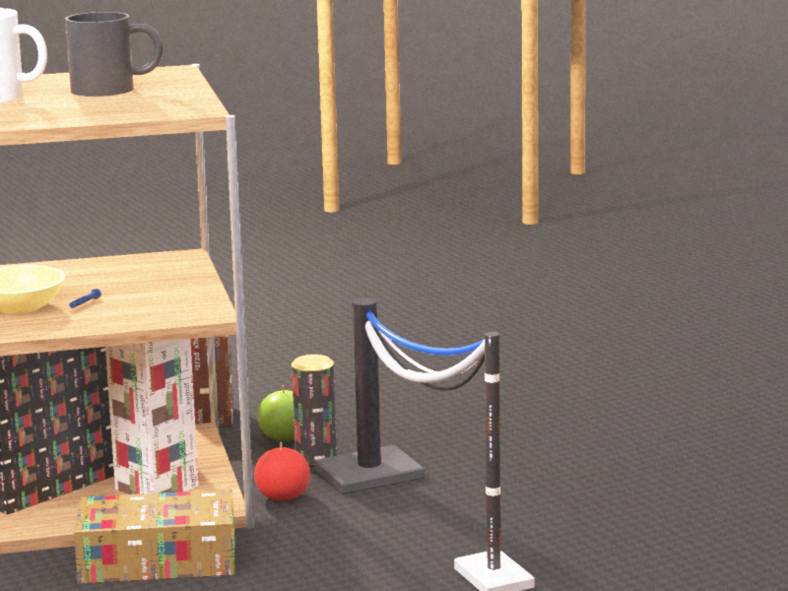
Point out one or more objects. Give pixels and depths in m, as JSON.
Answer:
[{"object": "box", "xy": [153, 417], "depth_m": 2.384}]

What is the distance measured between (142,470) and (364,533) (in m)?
0.282

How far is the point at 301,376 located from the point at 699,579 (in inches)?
22.91

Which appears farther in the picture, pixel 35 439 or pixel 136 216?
pixel 136 216

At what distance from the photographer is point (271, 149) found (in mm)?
4241

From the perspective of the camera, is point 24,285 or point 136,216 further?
point 136,216

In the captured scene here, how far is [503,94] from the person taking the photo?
472.5cm

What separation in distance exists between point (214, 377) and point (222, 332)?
1.159ft

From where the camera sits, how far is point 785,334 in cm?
300.8

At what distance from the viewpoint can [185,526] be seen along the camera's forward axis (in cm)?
223.3

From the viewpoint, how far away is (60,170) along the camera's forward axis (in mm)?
4101

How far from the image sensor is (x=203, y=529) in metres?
2.236

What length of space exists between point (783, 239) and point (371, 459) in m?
1.249

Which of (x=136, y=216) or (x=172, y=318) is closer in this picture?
(x=172, y=318)

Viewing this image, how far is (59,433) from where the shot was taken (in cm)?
242.5

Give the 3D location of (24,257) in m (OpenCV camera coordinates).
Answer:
(-0.641, -0.066, 3.500)

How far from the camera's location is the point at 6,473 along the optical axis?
238.0 cm

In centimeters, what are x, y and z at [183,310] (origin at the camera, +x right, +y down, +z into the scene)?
(-24.5, 1.8, 235.1)
